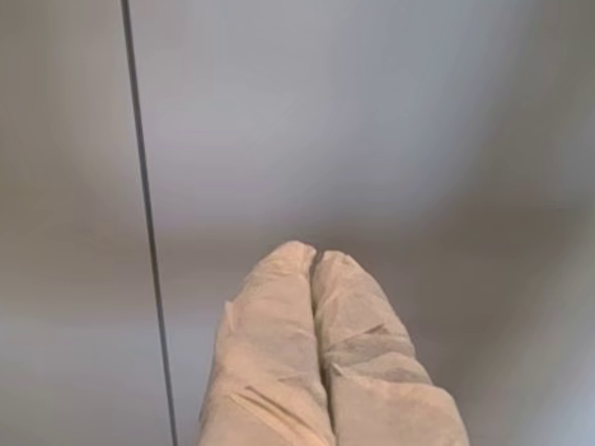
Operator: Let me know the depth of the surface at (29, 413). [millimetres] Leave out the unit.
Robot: 752
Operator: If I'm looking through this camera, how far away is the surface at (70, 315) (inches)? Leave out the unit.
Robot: 26.0
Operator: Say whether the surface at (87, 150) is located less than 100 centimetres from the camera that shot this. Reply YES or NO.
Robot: YES
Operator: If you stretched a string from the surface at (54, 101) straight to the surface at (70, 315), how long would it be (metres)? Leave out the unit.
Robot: 0.207
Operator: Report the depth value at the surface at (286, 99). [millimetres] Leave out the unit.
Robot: 543
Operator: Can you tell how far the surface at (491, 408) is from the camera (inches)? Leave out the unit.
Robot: 31.9
